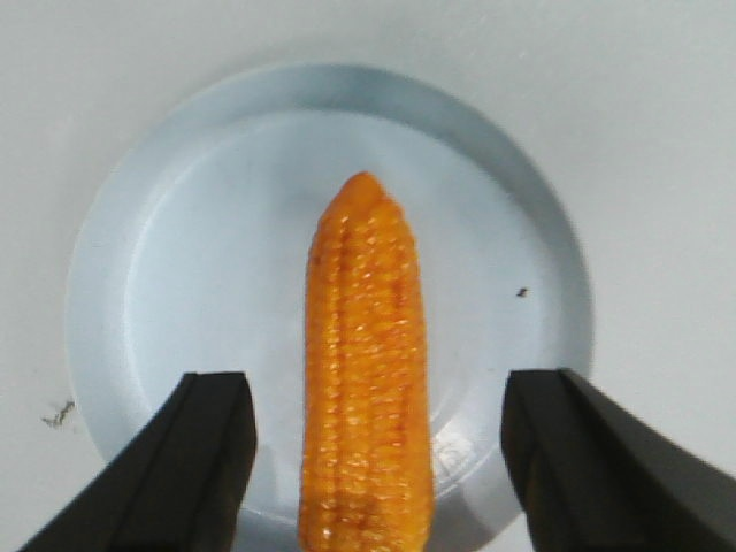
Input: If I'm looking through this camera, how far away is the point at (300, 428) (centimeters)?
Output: ~22.1 cm
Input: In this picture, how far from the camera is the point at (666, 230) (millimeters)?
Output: ~203 mm
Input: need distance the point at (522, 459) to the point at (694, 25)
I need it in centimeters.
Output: ~16.9 cm
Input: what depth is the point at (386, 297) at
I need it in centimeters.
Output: ~17.7 cm
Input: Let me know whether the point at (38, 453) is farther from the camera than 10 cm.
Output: yes
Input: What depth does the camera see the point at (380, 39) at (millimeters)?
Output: ~199 mm
